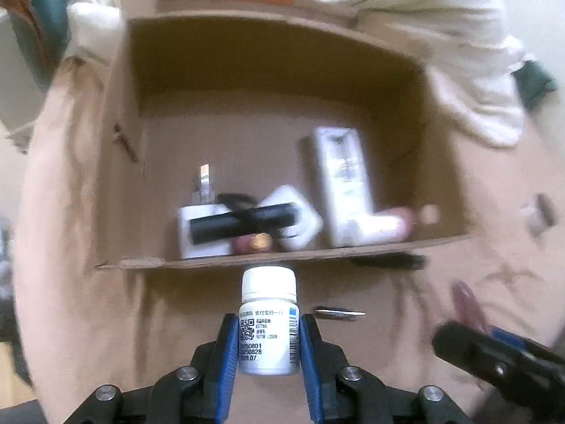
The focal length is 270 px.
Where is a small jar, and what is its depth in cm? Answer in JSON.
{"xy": [267, 311], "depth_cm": 11.0}
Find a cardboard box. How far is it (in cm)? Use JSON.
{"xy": [226, 78], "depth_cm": 22.8}
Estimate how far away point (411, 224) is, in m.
0.261
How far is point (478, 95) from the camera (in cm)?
36.9
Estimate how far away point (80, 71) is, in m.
0.269
